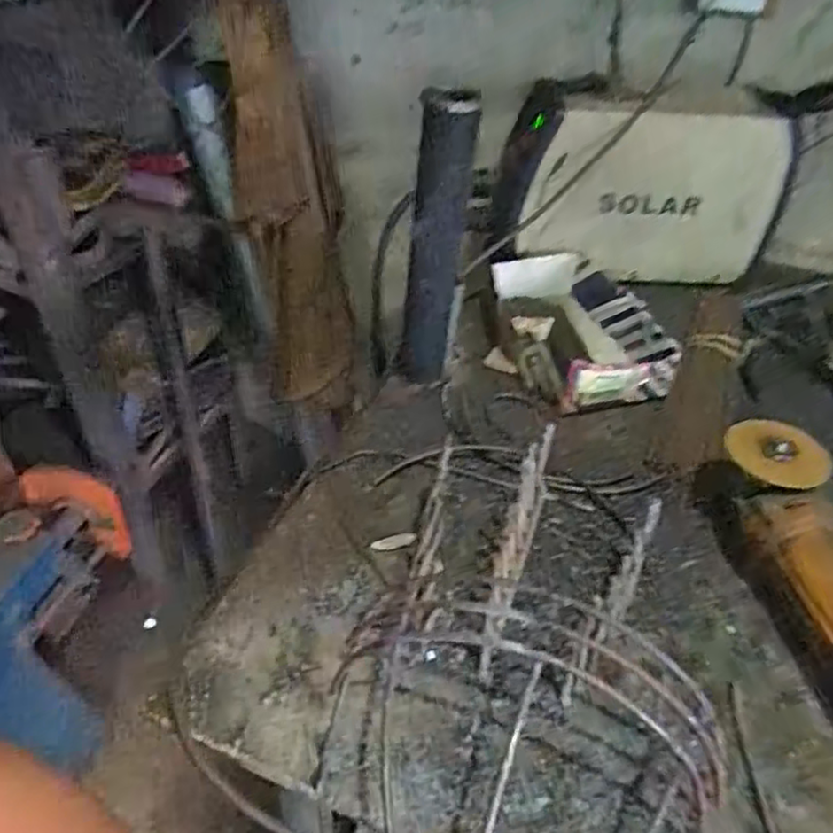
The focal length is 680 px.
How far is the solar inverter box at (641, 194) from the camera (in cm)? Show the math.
Edge pixels: (494, 176), (785, 188)
Actual span ≈ 37.3 cm
Span in the image = √((785 - 494)² + (188 - 176)²) = 291 px
Distance = focal length · actual span / span in the image = 680 · 37.3 / 291 = 87.2 cm
